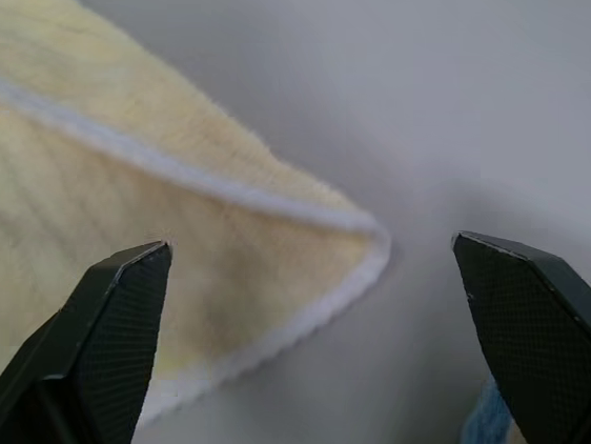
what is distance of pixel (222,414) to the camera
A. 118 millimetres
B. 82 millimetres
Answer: A
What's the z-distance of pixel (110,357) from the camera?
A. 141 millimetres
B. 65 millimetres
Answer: B
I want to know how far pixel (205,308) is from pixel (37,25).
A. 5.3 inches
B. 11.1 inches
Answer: A
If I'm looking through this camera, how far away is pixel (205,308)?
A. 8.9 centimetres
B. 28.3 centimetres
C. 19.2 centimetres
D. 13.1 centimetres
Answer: D
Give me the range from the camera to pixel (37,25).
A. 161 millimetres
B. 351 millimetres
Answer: A
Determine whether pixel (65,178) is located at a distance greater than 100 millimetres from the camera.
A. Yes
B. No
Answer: A
